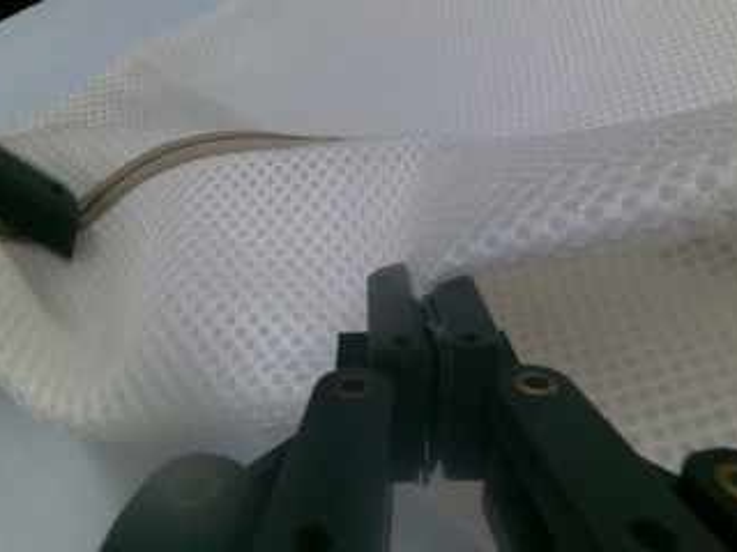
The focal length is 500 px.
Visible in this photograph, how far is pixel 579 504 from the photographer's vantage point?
0.048 metres

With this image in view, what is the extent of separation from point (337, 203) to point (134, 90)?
0.165 m

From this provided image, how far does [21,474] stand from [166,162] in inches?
4.57

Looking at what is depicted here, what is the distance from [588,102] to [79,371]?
0.587 ft

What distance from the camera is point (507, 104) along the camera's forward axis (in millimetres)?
185

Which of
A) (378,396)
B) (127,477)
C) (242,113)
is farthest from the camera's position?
(242,113)

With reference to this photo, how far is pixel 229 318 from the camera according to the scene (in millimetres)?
116

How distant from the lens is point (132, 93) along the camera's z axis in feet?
0.787

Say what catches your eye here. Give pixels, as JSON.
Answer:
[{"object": "mesh", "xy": [576, 196]}]

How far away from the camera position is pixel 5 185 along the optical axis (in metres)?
0.149

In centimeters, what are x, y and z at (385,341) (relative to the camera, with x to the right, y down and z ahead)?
(0.3, 1.0, 7.8)

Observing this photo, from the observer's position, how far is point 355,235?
12.8 centimetres

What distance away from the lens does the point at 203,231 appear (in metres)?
0.135

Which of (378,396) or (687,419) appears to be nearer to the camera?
(378,396)

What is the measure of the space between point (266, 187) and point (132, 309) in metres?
0.048

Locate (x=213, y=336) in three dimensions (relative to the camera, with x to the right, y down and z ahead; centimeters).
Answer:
(-3.5, 1.4, 11.3)

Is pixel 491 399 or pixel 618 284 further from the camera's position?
pixel 618 284

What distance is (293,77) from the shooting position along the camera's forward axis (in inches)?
8.93
